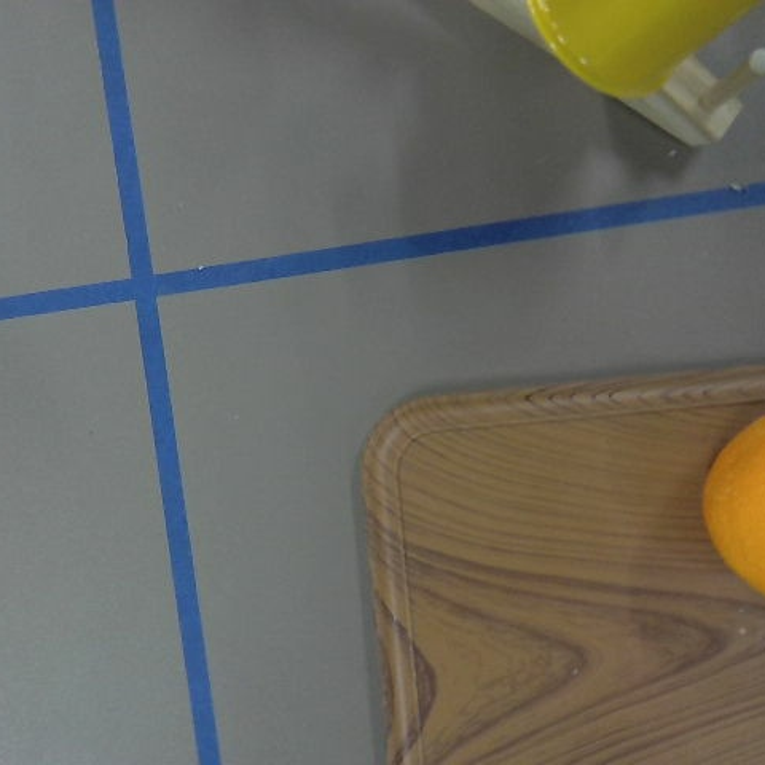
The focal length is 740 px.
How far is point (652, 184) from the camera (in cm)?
32.6
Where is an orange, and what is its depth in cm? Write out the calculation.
Pixel: (753, 486)
Edges: (751, 424), (751, 585)
Span in the image = 585 − 424 = 161 px
True span ≈ 6.1 cm
Depth = focal length × true span / span in the image = 740 × 6.1 / 161 = 28.0 cm
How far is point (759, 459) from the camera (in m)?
0.272
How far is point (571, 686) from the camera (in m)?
0.315
